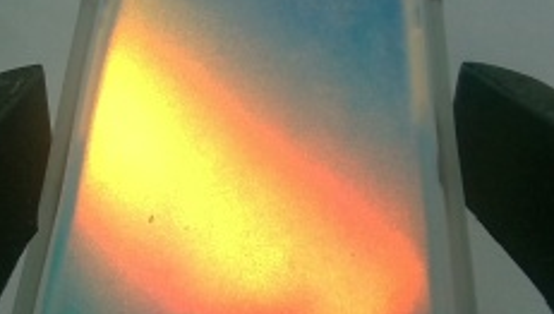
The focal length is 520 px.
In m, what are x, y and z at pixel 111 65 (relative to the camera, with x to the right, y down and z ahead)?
(-0.028, -0.015, 0.086)

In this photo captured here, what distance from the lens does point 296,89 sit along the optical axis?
88 mm

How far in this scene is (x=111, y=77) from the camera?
0.279 ft

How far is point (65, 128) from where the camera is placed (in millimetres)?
82

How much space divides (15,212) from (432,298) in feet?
0.20

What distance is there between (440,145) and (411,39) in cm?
2.0

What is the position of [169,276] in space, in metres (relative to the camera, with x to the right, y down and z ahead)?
(-0.016, 0.017, 0.077)

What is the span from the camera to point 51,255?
0.08 m

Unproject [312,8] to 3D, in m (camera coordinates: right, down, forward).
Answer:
(0.006, -0.027, 0.095)

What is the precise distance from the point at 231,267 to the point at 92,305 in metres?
0.02

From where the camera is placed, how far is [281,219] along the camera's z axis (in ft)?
0.27

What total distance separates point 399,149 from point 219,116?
0.03 metres

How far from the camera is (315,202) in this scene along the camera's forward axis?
8.2 cm

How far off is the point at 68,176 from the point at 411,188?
53 mm

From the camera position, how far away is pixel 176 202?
8.0 centimetres

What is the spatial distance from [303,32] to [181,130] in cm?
2.9

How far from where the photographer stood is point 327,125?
0.283ft

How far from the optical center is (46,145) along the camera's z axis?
84 mm
